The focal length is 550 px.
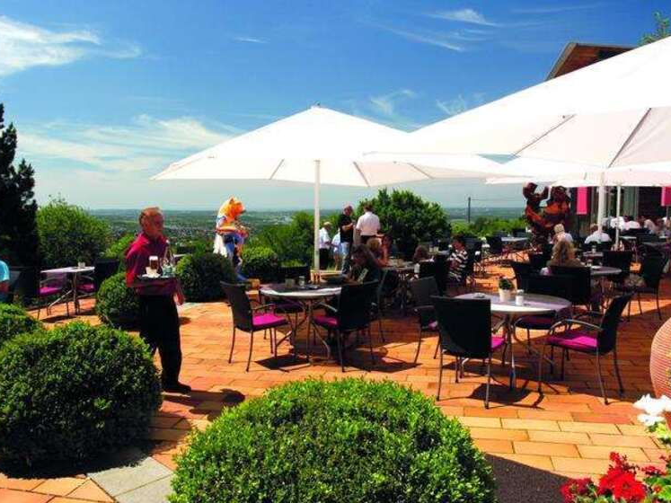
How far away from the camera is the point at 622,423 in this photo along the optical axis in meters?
3.62

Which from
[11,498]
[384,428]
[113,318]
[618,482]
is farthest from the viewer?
[113,318]

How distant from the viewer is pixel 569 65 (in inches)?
933

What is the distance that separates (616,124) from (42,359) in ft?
16.4

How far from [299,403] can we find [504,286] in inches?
120

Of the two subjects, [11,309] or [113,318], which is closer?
[11,309]

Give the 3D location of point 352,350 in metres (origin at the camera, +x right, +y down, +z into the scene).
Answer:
(0.17, 1.02, 5.68)

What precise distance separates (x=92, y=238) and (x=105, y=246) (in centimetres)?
34

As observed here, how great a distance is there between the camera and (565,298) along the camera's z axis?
547cm

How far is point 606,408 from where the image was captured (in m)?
3.93

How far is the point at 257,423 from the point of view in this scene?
192cm

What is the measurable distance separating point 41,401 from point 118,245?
29.3ft

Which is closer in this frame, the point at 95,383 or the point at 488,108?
the point at 95,383

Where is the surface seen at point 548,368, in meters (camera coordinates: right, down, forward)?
(1.89, 1.04, 4.94)

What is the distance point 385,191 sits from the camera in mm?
15160

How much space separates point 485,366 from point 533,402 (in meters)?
1.01

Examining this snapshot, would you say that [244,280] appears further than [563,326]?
Yes

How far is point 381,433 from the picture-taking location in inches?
70.7

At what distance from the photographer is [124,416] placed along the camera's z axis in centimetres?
314

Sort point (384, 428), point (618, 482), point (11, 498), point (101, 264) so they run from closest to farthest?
point (618, 482) < point (384, 428) < point (11, 498) < point (101, 264)

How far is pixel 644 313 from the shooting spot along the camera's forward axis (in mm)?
7516

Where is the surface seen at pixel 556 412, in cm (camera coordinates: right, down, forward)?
(153, 112, 384)

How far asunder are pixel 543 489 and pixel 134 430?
2264 mm
